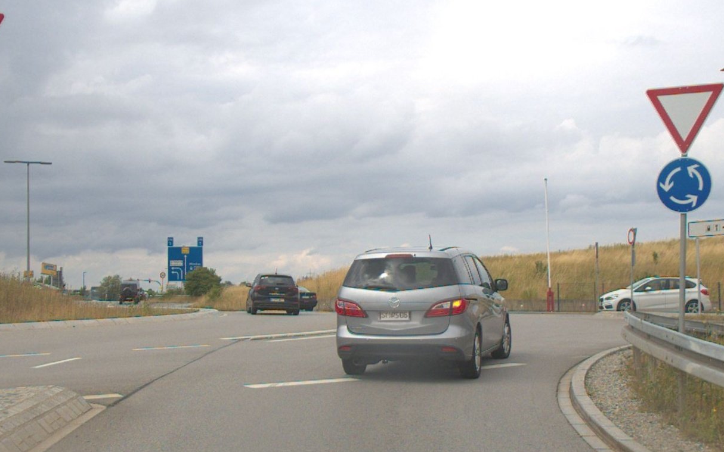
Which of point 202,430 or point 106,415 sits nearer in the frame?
point 202,430

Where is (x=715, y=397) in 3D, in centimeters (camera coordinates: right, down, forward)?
(321, 149, 894)

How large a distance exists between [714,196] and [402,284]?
3.65 metres

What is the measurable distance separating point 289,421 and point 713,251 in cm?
5675

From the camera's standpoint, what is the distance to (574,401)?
1010 centimetres

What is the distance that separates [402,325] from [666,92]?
3.88 meters

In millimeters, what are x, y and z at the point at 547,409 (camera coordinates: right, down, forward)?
(1832, 1738, 9636)

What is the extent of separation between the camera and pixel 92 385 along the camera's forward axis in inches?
434

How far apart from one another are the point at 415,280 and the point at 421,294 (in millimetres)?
184

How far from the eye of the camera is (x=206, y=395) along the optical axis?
10.3 meters

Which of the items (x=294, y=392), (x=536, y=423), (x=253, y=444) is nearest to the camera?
(x=253, y=444)

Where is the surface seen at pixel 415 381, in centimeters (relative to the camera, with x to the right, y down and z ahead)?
(64, 177, 1152)

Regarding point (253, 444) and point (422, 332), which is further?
point (422, 332)

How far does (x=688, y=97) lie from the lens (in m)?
11.0

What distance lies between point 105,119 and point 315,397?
12.0 feet

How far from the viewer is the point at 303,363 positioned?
13723 mm

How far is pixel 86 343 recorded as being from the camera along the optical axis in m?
18.1

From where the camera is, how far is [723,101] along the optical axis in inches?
439

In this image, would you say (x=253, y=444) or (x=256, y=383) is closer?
(x=253, y=444)

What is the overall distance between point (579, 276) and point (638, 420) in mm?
48267

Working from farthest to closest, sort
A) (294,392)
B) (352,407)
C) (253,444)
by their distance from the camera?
(294,392) → (352,407) → (253,444)

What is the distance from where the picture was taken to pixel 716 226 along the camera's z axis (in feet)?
103

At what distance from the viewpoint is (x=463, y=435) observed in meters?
8.23
